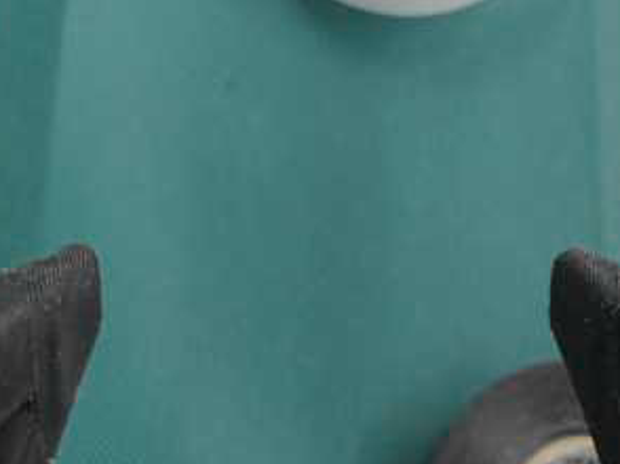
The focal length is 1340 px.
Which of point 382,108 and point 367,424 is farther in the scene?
point 382,108

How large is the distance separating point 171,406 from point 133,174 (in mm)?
55

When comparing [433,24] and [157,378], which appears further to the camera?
[433,24]

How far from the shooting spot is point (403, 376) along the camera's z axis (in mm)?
295

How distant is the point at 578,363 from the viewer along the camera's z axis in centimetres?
15.7

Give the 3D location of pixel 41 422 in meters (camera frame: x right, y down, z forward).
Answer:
(-0.029, 0.021, 0.146)

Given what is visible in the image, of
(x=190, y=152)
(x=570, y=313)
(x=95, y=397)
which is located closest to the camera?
(x=570, y=313)

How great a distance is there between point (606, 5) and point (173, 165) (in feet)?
0.380

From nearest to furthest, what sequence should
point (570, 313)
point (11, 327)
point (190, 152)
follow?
point (11, 327), point (570, 313), point (190, 152)

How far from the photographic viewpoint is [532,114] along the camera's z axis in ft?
1.055

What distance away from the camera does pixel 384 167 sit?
0.313 meters

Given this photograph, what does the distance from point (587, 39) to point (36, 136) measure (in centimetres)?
13.5

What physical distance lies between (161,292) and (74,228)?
2.4 cm

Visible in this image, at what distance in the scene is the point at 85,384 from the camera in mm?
287

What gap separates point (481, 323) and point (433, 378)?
0.68 inches

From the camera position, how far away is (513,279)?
0.305 meters

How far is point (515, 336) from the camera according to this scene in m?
0.300

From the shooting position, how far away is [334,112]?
317mm

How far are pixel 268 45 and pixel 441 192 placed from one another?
5.5 cm

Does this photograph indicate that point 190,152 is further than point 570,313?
Yes

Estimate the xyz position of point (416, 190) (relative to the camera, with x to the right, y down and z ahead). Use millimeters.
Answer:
(25, -10, 311)

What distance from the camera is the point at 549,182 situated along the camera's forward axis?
1.035 feet

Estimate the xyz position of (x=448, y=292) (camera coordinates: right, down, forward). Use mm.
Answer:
(31, 14, 303)
